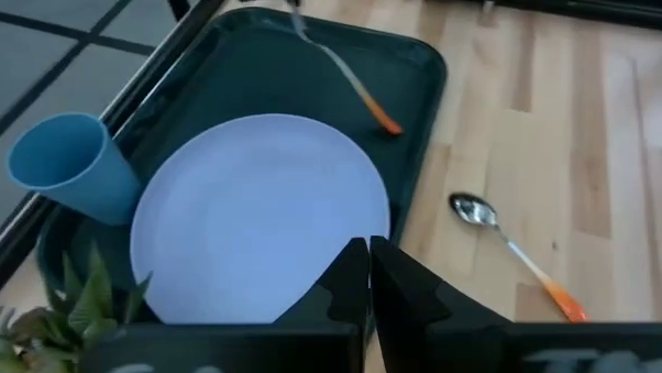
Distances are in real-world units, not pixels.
Say how far point column 312, row 232 is from point column 514, row 254.
0.205 meters
If you measured straight from point column 393, row 95 to point column 422, row 64 with a ruler, what would you get?
0.072 meters
Point column 246, row 63 vs point column 414, row 241: is the first one farther from the camera? Write 1 for yes and 0 for no.
1
How far from the camera would you say point column 255, row 248 is?
0.363 meters
What distance is point column 514, row 254 from the camera at?
0.356 meters
How far is point column 312, row 232 from me, looking through this camera?
0.368 meters
